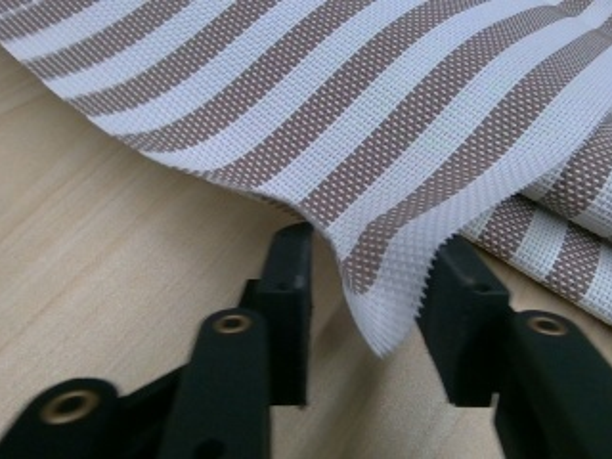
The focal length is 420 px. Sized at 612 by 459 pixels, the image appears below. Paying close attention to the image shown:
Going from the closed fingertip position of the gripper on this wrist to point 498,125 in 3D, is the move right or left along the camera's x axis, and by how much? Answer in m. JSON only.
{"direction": "right", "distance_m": 0.037}

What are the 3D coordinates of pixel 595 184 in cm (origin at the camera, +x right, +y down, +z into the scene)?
(8.5, -1.3, 11.6)

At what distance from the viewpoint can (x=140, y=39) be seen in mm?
150

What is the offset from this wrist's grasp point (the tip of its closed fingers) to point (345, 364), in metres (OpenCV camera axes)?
(-0.004, 0.031, 0.006)

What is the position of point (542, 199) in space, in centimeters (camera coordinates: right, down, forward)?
(7.4, -0.9, 12.5)

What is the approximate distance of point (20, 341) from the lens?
0.118 metres

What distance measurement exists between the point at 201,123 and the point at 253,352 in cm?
8.5

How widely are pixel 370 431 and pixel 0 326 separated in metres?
0.107

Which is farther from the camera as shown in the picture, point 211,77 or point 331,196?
point 211,77

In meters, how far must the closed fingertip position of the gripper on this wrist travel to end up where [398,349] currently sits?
0.031

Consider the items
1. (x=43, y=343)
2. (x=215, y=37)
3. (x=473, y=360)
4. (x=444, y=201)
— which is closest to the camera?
(x=473, y=360)

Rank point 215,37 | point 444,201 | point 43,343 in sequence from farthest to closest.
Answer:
point 215,37 > point 43,343 > point 444,201

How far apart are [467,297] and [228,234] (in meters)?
0.085

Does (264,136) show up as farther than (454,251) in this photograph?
Yes

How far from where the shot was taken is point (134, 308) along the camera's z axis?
124 mm

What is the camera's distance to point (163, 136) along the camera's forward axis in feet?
0.410

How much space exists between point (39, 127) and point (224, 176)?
86 millimetres

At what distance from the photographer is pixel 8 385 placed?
11.3 centimetres

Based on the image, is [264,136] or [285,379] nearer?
[285,379]

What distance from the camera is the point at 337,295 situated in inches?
5.05

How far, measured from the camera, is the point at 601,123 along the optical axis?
12.6cm

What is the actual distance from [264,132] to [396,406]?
0.086 metres

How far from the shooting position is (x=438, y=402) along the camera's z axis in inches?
4.52

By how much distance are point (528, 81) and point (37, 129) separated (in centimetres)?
16.9

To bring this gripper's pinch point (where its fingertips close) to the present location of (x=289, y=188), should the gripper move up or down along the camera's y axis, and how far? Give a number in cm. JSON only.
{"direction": "up", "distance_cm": 1.8}

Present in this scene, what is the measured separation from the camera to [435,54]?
0.118m

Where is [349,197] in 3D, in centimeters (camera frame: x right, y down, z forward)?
(1.1, -0.8, 10.6)
